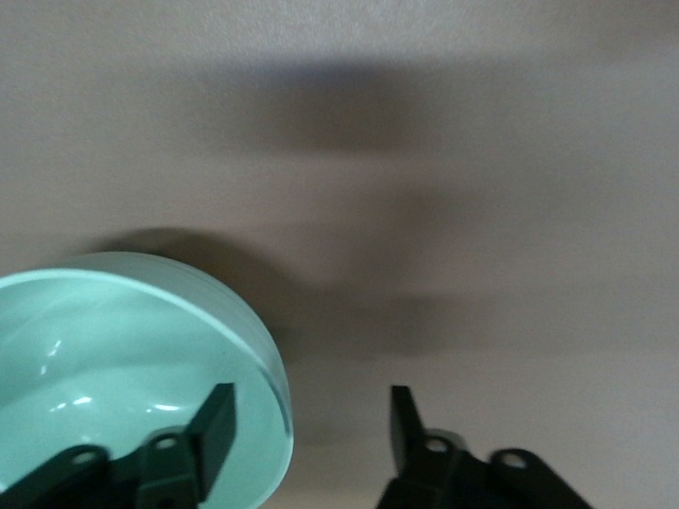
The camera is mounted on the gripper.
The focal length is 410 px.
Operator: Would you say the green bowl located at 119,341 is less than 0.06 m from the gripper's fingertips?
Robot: no
